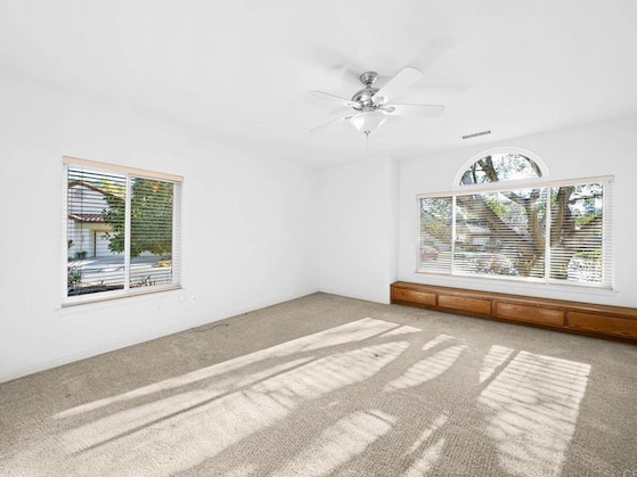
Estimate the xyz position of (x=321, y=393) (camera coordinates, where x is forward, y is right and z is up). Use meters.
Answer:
(2.31, 0.02, -1.23)

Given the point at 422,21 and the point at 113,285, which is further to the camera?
the point at 113,285

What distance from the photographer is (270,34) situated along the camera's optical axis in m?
1.99

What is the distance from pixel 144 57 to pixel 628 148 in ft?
17.4

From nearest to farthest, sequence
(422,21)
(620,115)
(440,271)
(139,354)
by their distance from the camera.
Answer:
(422,21) → (139,354) → (620,115) → (440,271)

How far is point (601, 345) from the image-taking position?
3412 mm

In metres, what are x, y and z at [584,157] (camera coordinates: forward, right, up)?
(3.92, 3.40, 1.05)

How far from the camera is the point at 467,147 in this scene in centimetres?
467

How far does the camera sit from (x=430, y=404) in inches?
86.7

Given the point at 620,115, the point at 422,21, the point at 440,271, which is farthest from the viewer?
the point at 440,271

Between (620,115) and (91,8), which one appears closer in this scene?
(91,8)

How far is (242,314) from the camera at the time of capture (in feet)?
14.2

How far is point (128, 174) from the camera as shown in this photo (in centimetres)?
315

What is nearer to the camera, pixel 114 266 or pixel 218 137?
pixel 114 266

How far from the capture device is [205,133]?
3788mm

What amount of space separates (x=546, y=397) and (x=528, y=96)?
2.75 metres

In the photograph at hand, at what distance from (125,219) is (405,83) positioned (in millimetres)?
3130

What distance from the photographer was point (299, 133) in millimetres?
3940

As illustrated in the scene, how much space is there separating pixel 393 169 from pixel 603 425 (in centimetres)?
409

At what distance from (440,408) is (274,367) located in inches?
56.2

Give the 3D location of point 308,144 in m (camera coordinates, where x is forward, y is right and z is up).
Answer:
(4.39, -0.17, 1.44)

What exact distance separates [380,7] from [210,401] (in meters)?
2.93

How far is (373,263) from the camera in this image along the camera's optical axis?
5320 millimetres
